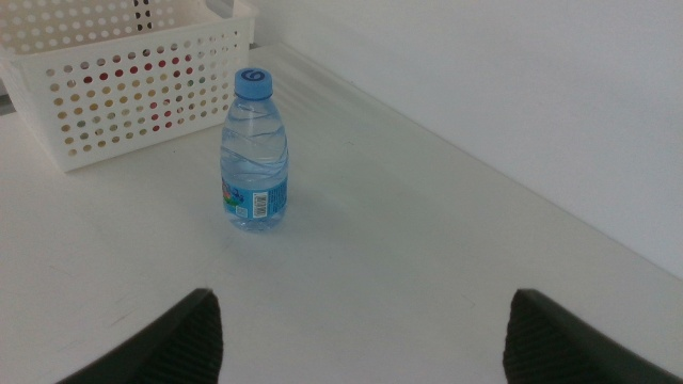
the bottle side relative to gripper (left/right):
left
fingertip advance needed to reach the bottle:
12 inches
